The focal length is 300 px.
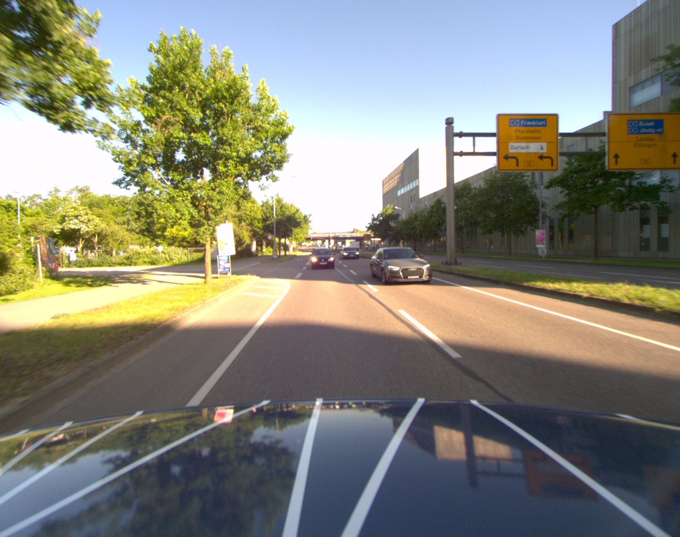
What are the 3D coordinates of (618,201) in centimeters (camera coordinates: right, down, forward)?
(2149, -525, 2461)

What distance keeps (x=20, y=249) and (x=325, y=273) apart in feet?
50.0

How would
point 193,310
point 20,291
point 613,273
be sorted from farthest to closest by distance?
1. point 613,273
2. point 20,291
3. point 193,310

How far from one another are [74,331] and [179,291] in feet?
18.5

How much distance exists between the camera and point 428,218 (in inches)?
2101

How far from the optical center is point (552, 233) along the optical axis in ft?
123

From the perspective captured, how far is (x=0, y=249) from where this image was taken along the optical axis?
35.2ft

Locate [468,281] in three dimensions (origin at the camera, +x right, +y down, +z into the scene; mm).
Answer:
(5089, 483, 12476)

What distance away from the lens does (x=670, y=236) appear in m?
25.7

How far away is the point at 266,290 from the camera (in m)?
11.8

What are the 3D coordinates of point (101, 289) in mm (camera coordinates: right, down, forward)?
(-10551, 925, 12605)

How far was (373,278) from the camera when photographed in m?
14.8

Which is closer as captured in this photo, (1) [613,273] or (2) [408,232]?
(1) [613,273]

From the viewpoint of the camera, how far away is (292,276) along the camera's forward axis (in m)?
16.8

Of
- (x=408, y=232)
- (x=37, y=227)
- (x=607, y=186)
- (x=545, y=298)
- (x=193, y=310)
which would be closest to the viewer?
(x=193, y=310)

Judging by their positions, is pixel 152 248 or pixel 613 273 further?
pixel 152 248

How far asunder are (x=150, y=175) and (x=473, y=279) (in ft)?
42.5

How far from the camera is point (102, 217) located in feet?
112

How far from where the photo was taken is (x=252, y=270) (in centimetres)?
2175

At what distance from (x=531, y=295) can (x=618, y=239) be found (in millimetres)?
29234

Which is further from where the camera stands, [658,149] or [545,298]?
[658,149]

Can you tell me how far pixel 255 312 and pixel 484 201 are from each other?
33044 millimetres

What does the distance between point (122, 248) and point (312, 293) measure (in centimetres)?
3774
